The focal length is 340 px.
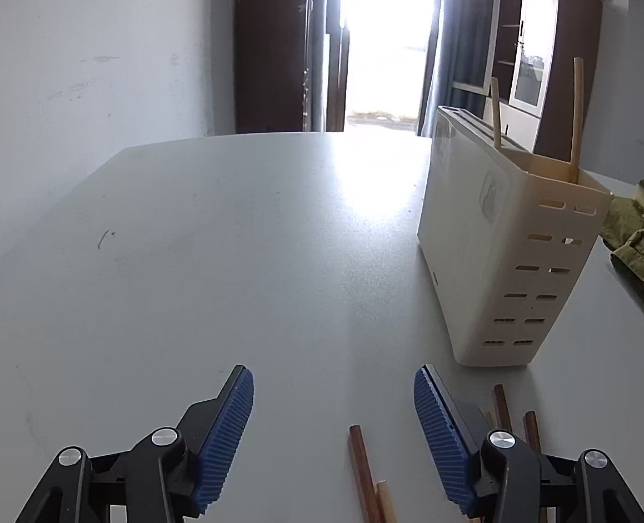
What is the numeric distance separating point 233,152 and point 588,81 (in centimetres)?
235.5

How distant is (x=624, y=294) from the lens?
0.330m

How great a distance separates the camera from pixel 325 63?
2645 mm

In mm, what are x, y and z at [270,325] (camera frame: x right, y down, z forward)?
(-45, 55, 289)

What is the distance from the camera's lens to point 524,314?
207 mm

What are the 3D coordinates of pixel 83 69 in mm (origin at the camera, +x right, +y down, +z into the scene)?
(-576, -482, 578)

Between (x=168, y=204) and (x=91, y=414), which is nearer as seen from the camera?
(x=91, y=414)

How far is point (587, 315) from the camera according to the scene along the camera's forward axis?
0.984 feet

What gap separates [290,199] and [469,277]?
31.3 centimetres

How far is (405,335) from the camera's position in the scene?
281 mm

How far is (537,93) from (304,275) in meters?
2.316

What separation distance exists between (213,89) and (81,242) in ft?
4.783

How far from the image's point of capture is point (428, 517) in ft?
0.512

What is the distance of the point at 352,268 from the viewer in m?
0.358

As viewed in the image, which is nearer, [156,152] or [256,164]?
[256,164]

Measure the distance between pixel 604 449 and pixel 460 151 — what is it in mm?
276

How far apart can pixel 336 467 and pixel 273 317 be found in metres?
0.146

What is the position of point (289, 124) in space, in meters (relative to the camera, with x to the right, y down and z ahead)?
(-0.210, -0.891, 2.085)

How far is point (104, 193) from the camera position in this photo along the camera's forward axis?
21.21 inches

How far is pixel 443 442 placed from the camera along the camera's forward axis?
0.080m

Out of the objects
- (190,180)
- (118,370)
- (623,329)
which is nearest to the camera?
(118,370)

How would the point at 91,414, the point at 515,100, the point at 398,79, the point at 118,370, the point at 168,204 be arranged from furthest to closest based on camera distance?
1. the point at 398,79
2. the point at 515,100
3. the point at 168,204
4. the point at 118,370
5. the point at 91,414

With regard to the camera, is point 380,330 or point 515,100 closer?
point 380,330
